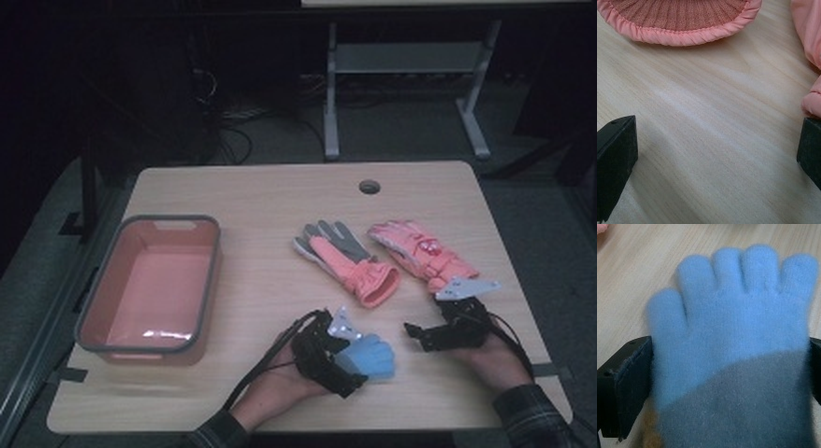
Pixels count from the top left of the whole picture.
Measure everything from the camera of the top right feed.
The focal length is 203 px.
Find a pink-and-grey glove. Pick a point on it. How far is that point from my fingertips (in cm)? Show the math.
Where the fingertips would meet: pixel (713, 127), depth ≈ 11.2 cm
Pink-and-grey glove: pixel (682, 18), depth ≈ 12.2 cm
Forward = object depth − fingertip depth = 12.2 − 11.2 = 1.0 cm
Right of the fingertips ≈ -1.8 cm
Down from the fingertips ≈ -6.5 cm
Total distance = √(forward² + right² + down²) = √(1.0² + (-1.8)² + (-6.5)²) = 6.8 cm
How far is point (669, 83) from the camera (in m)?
0.125
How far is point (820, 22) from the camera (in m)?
0.110
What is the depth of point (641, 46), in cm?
14.0
